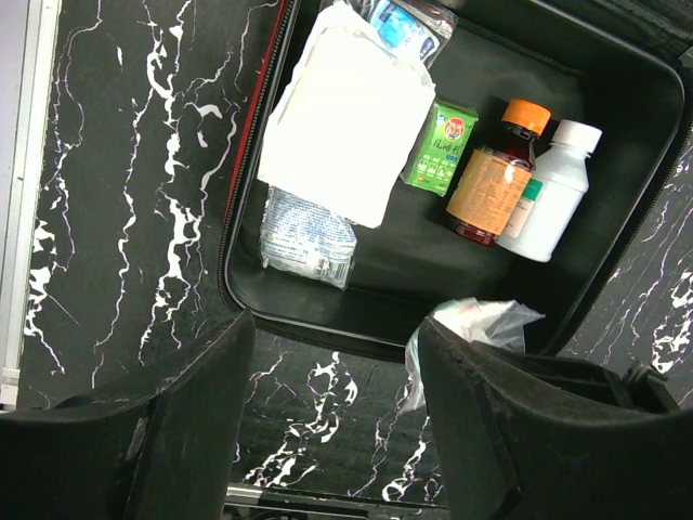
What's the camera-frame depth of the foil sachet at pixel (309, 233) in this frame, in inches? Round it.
12 in.
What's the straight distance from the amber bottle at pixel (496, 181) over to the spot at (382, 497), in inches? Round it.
15 in.
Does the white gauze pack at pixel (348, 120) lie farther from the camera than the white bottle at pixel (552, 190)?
No.
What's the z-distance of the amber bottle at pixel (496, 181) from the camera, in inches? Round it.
11 in.
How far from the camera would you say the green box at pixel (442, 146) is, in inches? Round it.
11 in.
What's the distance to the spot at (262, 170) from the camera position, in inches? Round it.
10 in.
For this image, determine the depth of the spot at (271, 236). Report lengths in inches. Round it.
12 in.
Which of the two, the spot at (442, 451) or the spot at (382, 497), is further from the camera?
The spot at (382, 497).
